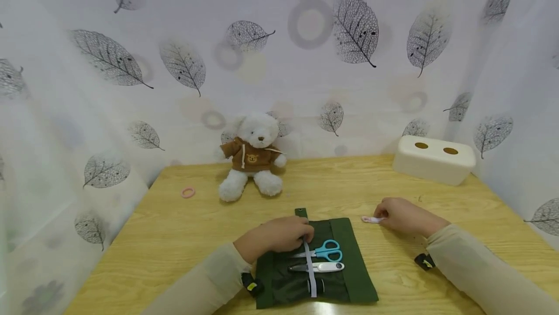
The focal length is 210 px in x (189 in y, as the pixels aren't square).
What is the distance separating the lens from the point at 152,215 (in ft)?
1.903

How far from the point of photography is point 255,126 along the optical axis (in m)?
0.569

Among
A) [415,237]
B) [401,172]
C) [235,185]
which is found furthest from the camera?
[401,172]

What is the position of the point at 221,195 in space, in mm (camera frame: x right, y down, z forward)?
(-161, 116, 566)

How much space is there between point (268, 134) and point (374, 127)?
0.334 m

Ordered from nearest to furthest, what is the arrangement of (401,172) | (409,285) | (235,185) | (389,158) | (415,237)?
(409,285) < (415,237) < (235,185) < (401,172) < (389,158)

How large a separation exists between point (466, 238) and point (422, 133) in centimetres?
40.7

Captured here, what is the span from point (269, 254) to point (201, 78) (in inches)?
20.26

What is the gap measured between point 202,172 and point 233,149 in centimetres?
18.9

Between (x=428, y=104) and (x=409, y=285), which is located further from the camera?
(x=428, y=104)

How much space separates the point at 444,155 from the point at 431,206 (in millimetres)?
161

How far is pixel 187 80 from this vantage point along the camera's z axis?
547 millimetres

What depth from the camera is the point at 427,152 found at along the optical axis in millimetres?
583

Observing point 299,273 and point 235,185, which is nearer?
point 299,273

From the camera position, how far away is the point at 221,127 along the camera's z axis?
0.655m

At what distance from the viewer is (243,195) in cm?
61.0

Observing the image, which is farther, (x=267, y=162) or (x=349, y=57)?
(x=267, y=162)

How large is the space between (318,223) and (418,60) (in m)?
0.505

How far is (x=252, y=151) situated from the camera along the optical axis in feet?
1.976

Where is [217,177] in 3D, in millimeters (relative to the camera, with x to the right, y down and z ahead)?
(-207, 74, 678)

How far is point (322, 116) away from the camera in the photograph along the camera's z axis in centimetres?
62.4

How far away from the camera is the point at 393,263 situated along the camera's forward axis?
0.428 meters

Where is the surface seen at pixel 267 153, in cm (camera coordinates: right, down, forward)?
(-3.8, -1.3, 62.5)
